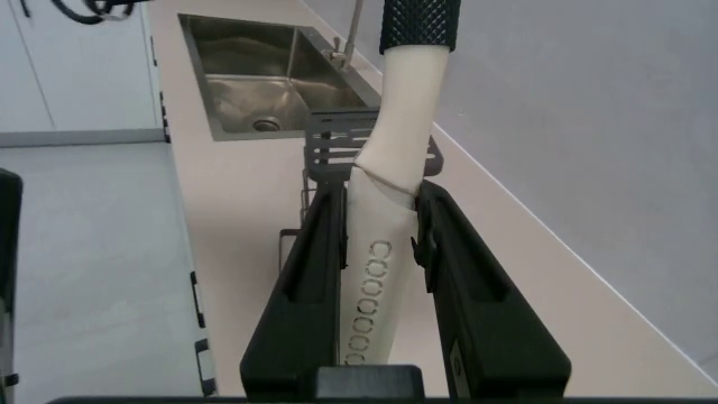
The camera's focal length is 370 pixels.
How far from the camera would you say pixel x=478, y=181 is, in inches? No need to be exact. 28
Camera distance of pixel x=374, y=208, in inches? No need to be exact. 5
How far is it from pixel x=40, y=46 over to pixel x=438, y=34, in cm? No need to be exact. 182
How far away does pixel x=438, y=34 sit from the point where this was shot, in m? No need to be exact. 0.10
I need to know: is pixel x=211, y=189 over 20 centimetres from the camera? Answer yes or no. Yes.
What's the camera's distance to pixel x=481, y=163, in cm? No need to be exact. 76
